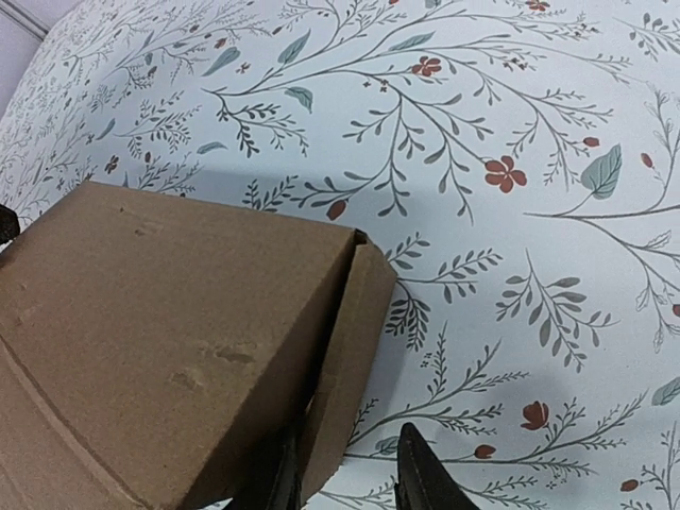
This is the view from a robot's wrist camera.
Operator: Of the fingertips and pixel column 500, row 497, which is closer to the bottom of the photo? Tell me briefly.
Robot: Pixel column 500, row 497 is closer to the bottom edge than the fingertips.
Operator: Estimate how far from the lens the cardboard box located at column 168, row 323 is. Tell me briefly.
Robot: That's 8.9 cm.
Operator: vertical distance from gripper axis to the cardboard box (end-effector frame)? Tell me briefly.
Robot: A correction of 3.3 cm up.
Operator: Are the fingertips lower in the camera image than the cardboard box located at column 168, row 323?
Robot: Yes.
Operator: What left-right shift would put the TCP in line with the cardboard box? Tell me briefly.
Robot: It comes to 4.8 cm left.
